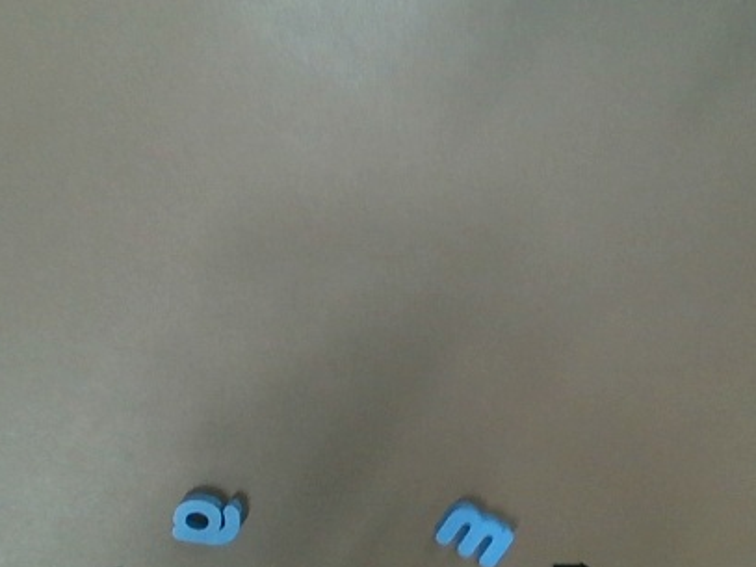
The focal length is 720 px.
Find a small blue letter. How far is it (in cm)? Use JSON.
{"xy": [485, 527], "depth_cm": 36.5}
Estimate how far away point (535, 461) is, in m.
0.365
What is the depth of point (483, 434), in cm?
36.0
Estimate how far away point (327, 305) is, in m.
0.340
